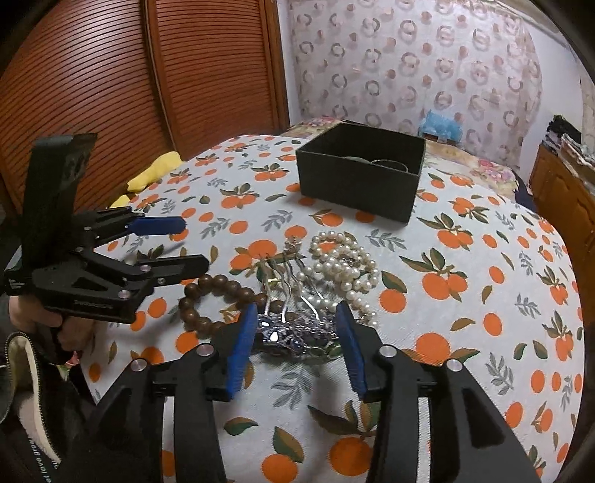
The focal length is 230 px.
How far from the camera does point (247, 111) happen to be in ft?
3.455

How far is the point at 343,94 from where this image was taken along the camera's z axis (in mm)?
1749

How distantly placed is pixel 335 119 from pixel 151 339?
156.7 cm

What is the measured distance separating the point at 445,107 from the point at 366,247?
80.55 inches

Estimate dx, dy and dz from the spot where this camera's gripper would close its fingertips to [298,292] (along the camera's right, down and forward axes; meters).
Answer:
(0.001, -0.005, 0.045)

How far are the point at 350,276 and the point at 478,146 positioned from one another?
2137 millimetres

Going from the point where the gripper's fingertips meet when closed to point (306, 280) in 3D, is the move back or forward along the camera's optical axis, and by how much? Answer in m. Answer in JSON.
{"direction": "forward", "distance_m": 0.052}

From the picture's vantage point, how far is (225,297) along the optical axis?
176 mm

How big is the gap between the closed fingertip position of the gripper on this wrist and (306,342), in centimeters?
2.0

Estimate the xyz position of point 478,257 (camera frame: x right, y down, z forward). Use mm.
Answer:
(180, 7, 173)

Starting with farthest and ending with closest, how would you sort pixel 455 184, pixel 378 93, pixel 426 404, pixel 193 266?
pixel 378 93
pixel 455 184
pixel 193 266
pixel 426 404

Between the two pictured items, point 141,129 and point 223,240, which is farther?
point 141,129

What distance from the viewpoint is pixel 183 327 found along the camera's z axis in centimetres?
15.9

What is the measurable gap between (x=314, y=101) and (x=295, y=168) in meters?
2.134

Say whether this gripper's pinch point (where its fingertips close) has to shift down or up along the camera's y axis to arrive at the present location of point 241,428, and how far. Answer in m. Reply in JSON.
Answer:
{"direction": "down", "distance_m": 0.072}

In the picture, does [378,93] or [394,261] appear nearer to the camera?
[394,261]

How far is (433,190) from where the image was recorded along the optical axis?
0.838ft

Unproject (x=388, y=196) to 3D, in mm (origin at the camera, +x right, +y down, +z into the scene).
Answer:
(88, -52, 204)

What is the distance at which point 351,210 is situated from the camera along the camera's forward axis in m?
0.237

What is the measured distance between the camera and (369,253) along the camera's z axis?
0.637 ft

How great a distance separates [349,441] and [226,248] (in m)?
0.193

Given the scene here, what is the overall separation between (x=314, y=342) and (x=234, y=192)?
0.740 feet

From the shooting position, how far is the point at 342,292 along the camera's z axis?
17.1cm

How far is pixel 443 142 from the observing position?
4.603 feet

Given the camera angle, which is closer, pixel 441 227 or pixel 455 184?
pixel 441 227

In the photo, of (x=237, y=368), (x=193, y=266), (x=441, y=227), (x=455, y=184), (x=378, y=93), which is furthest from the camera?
(x=378, y=93)

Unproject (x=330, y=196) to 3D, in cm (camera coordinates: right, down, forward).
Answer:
(3.7, -5.9, 24.5)
